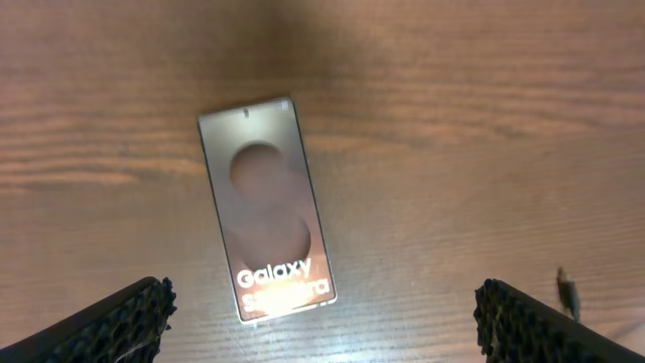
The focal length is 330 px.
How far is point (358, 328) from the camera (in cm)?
26.9
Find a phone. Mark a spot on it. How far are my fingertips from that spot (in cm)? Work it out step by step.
Where the fingertips would meet: at (321, 297), depth ≈ 9.5 cm
Phone: at (252, 140), depth ≈ 25.4 cm
Forward = object depth - fingertip depth = 25.4 - 9.5 = 15.9 cm
Right of the fingertips ≈ -5.5 cm
Down from the fingertips ≈ -6.5 cm
Distance = sqrt(forward^2 + right^2 + down^2) = sqrt(15.9^2 + (-5.5)^2 + (-6.5)^2) = 18.0 cm
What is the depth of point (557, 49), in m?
0.300
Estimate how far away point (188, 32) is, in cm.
26.1
